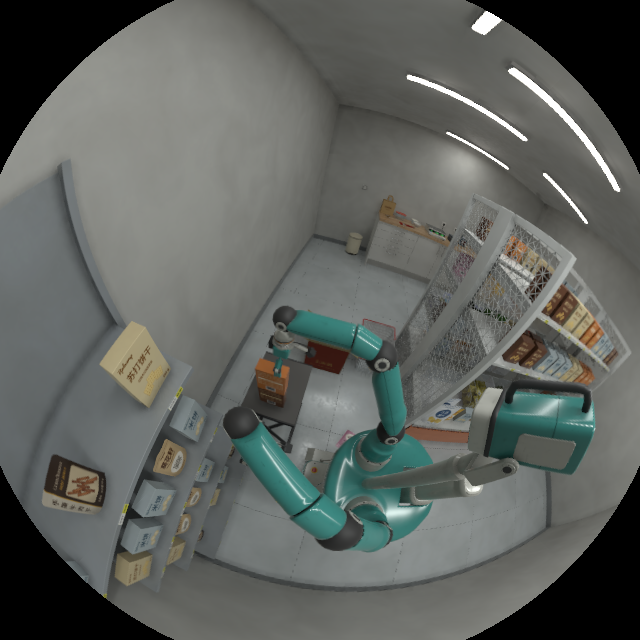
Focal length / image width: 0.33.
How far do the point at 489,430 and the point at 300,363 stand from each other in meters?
1.113

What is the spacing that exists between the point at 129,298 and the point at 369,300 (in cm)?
272.6

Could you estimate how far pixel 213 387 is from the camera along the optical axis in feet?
5.063

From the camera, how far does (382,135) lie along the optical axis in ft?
7.966

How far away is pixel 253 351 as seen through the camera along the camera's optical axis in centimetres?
200.4

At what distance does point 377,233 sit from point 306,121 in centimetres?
207.0

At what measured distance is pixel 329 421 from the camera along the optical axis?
5.405ft

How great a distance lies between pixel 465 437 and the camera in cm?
145.6

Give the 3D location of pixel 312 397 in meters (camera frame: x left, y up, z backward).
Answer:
(0.066, -0.683, -1.782)

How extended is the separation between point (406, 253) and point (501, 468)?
11.711ft

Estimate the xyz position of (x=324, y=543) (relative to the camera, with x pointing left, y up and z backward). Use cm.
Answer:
(-0.8, -39.2, -22.2)

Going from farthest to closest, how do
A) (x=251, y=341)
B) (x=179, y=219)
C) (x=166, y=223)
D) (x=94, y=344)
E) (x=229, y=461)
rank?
(x=251, y=341)
(x=229, y=461)
(x=179, y=219)
(x=166, y=223)
(x=94, y=344)

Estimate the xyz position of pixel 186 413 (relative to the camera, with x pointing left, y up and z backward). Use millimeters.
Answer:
(460, -322, -580)

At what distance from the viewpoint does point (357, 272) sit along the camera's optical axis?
3.372m

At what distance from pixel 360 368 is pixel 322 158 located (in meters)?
3.061

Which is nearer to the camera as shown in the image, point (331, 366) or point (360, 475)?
point (360, 475)

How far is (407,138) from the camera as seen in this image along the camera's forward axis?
2.349 metres

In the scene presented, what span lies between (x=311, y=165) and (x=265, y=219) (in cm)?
136.7

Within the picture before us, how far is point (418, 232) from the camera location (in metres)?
2.911

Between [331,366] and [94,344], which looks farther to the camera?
[331,366]

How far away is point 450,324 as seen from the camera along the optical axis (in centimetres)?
124.6

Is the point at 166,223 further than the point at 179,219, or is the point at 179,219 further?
the point at 179,219

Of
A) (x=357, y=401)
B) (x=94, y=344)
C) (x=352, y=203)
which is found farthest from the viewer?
(x=352, y=203)
